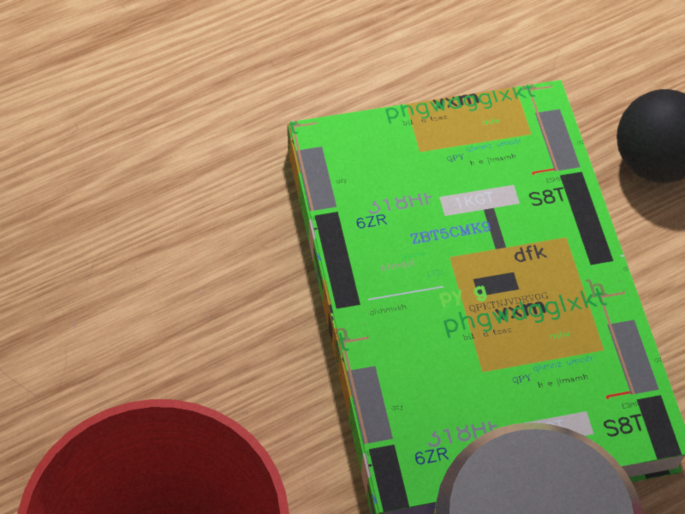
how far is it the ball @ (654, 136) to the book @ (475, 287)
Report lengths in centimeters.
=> Approx. 10.8 cm.
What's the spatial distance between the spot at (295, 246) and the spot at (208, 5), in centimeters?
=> Approx. 14.7 cm.
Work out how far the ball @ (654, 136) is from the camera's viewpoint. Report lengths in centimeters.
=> Approx. 61.2 cm.
